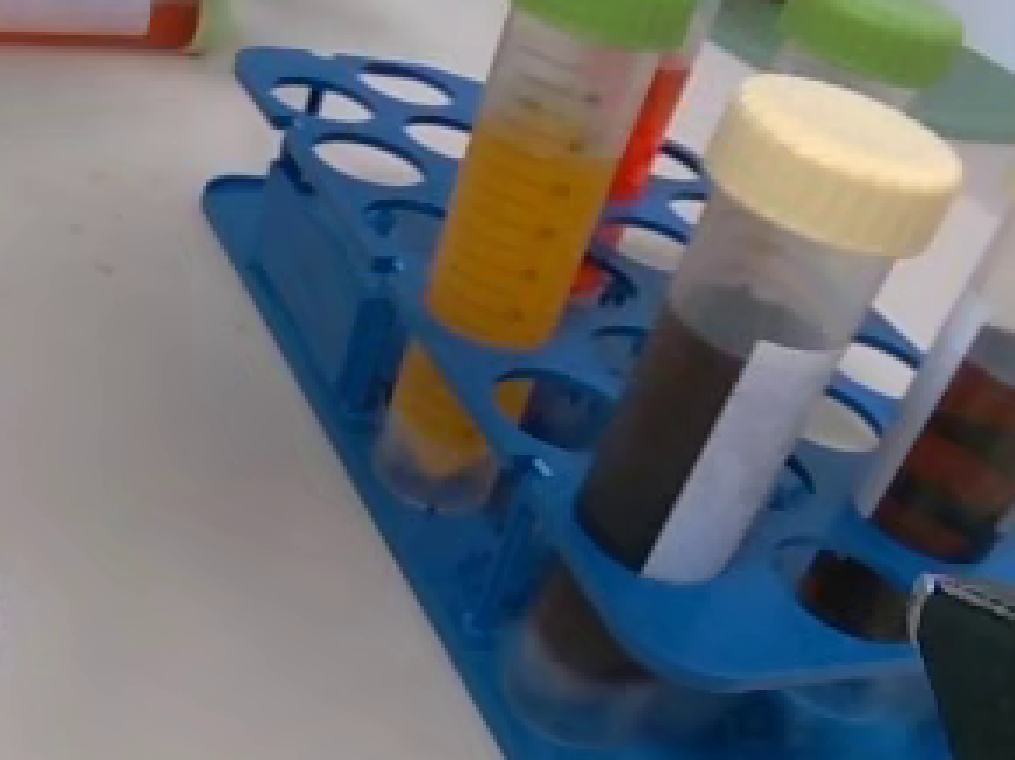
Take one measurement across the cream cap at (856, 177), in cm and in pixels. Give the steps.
Real span ≈ 3.3 cm
Edge pixels: (726, 113), (939, 219)
Span in the image = sqrt((939 - 726)^2 + (219 - 113)^2) = 238 px
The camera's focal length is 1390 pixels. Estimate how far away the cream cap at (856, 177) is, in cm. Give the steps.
Distance = focal length * real span / span in the image = 1390 * 3.3 / 238 = 19.3 cm
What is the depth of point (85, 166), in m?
0.395
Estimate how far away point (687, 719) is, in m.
0.252
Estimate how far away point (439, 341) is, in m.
0.271
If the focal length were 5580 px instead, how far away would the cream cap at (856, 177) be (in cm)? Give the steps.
Distance = focal length * real span / span in the image = 5580 * 3.3 / 238 = 77.4 cm
